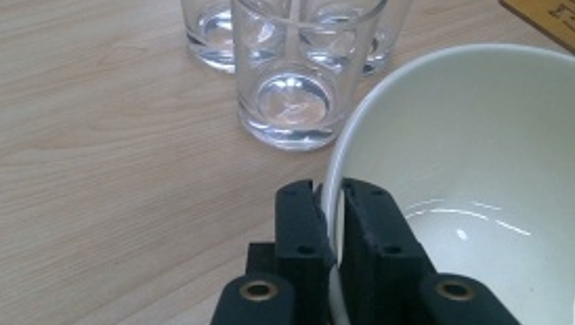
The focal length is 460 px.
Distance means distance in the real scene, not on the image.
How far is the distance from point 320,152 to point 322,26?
83 millimetres

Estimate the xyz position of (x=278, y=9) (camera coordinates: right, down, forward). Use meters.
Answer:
(-0.005, -0.085, 0.259)

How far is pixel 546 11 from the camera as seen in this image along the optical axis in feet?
1.226

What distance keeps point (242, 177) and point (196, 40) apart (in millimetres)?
99

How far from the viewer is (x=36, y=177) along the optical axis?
9.09 inches

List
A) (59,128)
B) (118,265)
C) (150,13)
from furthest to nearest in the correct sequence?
(150,13), (59,128), (118,265)

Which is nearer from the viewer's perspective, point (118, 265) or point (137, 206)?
point (118, 265)

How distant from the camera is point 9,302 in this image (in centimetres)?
18.9

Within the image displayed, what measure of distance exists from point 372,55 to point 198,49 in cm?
11.1

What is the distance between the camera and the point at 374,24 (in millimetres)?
209

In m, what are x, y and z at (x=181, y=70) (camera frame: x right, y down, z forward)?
(-0.068, -0.058, 0.294)

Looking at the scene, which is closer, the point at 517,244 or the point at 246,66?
the point at 517,244

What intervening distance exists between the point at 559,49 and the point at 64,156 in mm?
350

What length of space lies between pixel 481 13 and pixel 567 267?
10.32 inches

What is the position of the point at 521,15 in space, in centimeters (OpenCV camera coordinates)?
(18.6, -11.6, 37.0)

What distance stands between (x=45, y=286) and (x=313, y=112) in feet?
0.493

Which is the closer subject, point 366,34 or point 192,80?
point 366,34

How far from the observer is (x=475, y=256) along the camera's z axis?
0.178 metres

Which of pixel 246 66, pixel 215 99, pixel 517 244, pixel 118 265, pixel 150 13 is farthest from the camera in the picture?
pixel 150 13

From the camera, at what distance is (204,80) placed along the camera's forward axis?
0.289 m

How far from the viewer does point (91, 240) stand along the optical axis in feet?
0.694

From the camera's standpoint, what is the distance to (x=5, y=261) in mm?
200

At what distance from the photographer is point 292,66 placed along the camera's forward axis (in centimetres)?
21.2
